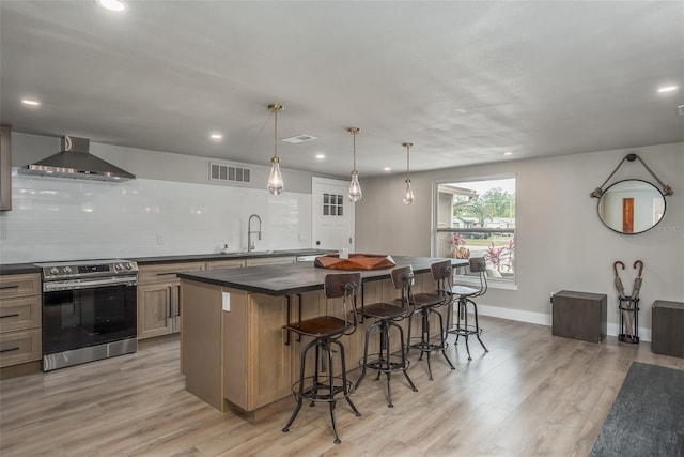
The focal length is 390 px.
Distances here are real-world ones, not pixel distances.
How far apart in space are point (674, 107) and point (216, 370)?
164 inches

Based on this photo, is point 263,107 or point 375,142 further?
point 375,142

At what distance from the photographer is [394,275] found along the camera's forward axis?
3.04 m

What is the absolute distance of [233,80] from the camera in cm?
262

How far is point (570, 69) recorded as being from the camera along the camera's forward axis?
94.2 inches

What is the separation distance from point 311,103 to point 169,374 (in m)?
2.74

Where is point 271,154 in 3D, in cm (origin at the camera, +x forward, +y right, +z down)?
(523, -95, -100)

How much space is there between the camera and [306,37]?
6.65 feet

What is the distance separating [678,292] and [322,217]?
16.8ft

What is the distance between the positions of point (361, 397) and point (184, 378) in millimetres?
1600

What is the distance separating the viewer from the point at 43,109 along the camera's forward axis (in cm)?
325

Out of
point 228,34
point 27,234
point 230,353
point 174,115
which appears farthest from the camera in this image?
point 27,234

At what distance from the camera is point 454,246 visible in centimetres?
652

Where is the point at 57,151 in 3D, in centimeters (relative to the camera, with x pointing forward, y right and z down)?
(425, -313, -85)

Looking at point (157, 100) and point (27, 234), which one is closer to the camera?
point (157, 100)

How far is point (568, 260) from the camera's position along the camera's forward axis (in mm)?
5223

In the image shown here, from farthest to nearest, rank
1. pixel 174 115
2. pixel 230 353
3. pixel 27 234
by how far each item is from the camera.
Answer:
pixel 27 234 → pixel 174 115 → pixel 230 353

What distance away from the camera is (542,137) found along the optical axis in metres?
4.20

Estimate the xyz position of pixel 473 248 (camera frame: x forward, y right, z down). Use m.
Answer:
(6.28, 2.15, 0.33)

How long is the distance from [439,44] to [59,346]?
4.20m

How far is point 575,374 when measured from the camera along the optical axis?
356cm

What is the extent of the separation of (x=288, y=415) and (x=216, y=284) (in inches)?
42.5

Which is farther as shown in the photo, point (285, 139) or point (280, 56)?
point (285, 139)
